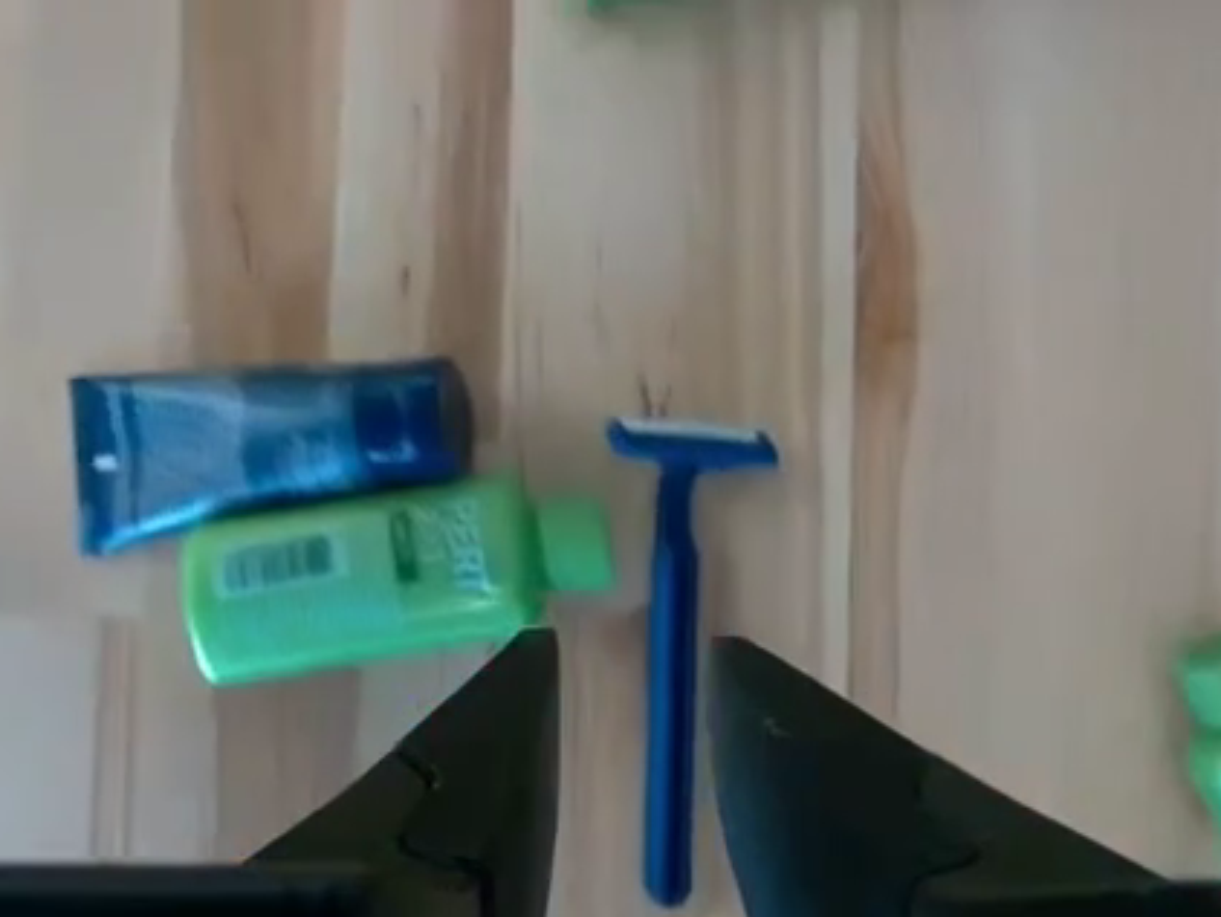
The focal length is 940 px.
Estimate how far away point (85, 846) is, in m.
0.23
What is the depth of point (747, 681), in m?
0.09
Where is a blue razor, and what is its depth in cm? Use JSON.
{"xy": [687, 446], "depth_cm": 22.0}
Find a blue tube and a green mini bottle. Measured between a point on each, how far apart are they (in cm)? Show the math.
Blue tube: at (203, 446), depth ~ 21.8 cm
Green mini bottle: at (357, 579), depth ~ 20.7 cm
Difference in the image plane ~ 4.9 cm
Depth difference = 21.8 - 20.7 = 1.1 cm
Straight-line distance = sqrt(difference in the image plane**2 + depth difference**2) = sqrt(4.9**2 + 1.1**2) = 5.0 cm
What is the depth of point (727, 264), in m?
0.23
